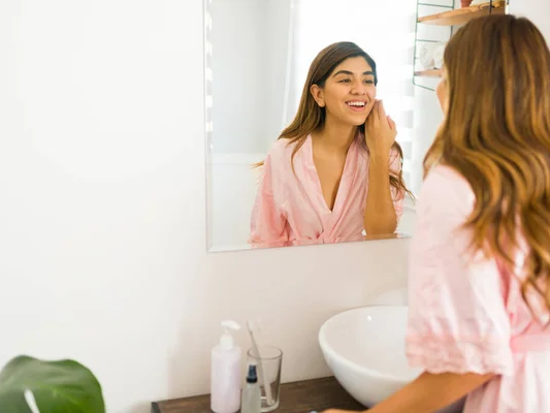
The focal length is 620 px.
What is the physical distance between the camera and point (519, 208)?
97cm

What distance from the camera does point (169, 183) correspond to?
1.35 meters

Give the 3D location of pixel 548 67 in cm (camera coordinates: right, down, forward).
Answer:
(46, -23, 105)

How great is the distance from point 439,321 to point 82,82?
0.83m

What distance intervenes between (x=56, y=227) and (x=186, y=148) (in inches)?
12.5

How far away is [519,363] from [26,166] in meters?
1.00

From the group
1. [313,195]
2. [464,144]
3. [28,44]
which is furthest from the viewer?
[313,195]

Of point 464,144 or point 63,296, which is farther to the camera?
point 63,296

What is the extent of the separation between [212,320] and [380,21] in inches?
31.7

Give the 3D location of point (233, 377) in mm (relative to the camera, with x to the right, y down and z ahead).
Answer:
(-90, 373, 1360)

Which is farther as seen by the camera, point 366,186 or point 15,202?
point 366,186

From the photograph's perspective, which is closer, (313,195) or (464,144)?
(464,144)

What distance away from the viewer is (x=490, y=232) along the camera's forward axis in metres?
0.97

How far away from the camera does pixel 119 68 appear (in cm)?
128

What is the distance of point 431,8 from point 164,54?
0.67 metres

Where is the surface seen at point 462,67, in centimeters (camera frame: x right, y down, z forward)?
(32, -24, 106)

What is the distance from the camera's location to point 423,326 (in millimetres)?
1021

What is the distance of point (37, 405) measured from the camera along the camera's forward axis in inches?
21.9

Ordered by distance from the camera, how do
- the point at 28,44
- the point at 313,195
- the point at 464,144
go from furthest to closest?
the point at 313,195 → the point at 28,44 → the point at 464,144

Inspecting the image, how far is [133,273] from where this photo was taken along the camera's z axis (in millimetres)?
1364

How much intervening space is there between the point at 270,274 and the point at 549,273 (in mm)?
663

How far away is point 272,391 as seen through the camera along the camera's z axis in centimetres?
139

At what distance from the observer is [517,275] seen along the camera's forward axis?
99 cm
